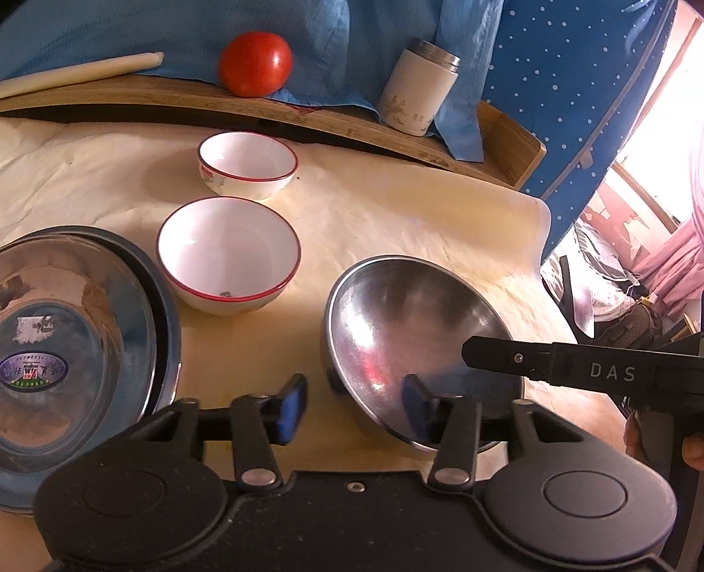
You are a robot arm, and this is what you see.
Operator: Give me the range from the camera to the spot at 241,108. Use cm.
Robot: Its depth is about 25 centimetres.
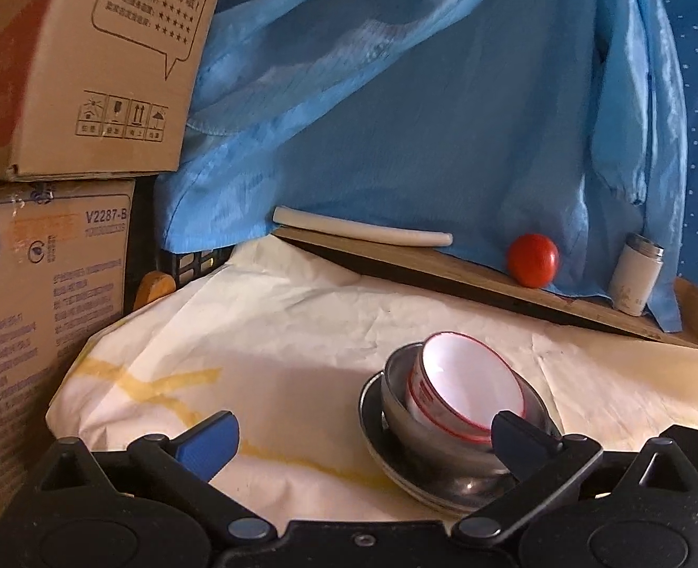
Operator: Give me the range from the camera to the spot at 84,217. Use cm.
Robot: Its depth is about 25 centimetres.
